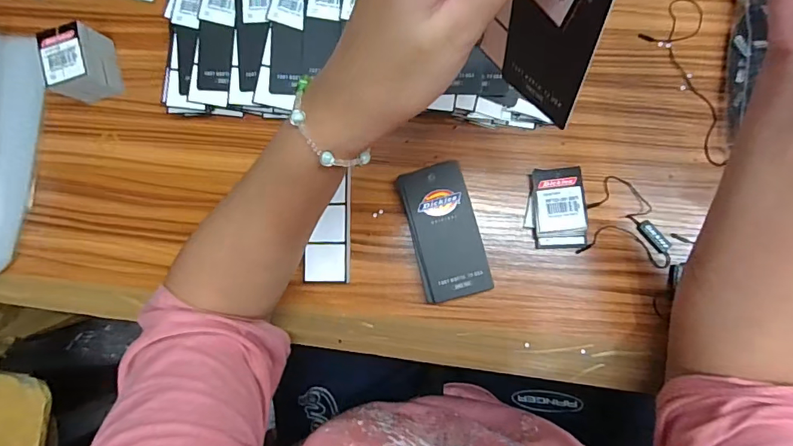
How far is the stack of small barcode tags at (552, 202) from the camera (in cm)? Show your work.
Endpoints: (555, 168), (555, 248)
True size ~ 6.5 cm
Apparent size = 248 - 168 = 80 px
Focal length ~ 460 px
Depth = focal length * true size / apparent size = 460 * 6.5 / 80 = 37.4 cm
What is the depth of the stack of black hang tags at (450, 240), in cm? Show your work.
Endpoints: (426, 166), (462, 297)
True size ~ 11.3 cm
Apparent size = sqrt((462 - 426)**2 + (297 - 166)**2) = 136 px
Depth = focal length * true size / apparent size = 460 * 11.3 / 136 = 38.2 cm
